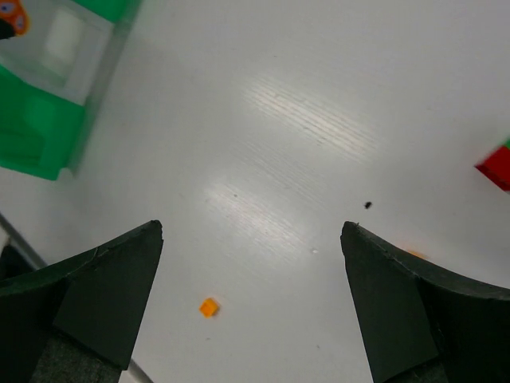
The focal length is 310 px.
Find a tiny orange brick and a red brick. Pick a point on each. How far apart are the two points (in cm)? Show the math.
Tiny orange brick: at (209, 306), depth ≈ 37.0 cm
Red brick: at (498, 166), depth ≈ 23.6 cm
Gap across the image ≈ 28.8 cm
Depth gap = 37.0 − 23.6 = 13.4 cm
Distance = √(gap across the image² + depth gap²) = √(28.8² + 13.4²) = 31.8 cm
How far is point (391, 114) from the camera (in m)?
0.29
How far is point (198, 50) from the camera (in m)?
0.39
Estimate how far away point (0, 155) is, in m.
0.43
